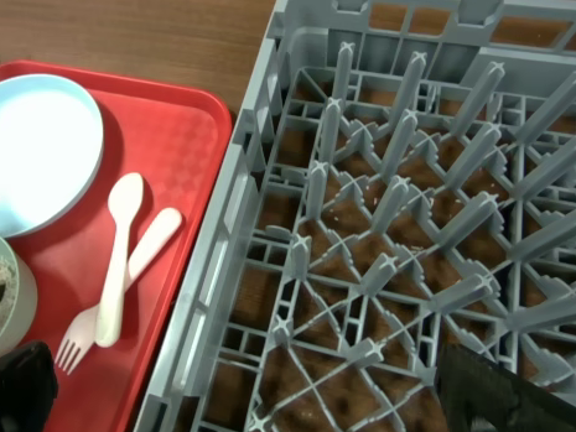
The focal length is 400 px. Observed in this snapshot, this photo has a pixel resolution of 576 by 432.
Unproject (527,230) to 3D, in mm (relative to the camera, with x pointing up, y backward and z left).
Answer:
(-12, -337, -187)

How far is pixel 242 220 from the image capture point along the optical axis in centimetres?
30.1

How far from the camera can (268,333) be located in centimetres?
29.8

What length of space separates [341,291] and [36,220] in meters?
0.277

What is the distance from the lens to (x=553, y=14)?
12.29 inches

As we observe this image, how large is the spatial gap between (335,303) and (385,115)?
179 millimetres

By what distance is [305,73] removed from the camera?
0.390 m

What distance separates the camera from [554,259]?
32.2cm

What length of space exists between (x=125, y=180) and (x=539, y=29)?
0.412m

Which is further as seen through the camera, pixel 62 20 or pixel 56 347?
pixel 62 20

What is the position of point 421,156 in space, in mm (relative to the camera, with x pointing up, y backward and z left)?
(51, -358, -113)

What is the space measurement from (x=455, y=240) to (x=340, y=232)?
8.6cm

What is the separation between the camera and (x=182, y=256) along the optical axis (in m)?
0.322

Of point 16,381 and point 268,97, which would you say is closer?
point 16,381

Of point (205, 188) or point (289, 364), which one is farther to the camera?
point (205, 188)

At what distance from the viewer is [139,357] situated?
30.3cm

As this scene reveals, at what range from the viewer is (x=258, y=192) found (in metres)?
0.346

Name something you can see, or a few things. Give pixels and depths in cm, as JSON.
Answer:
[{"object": "dishwasher rack", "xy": [410, 216], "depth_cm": 34.6}]
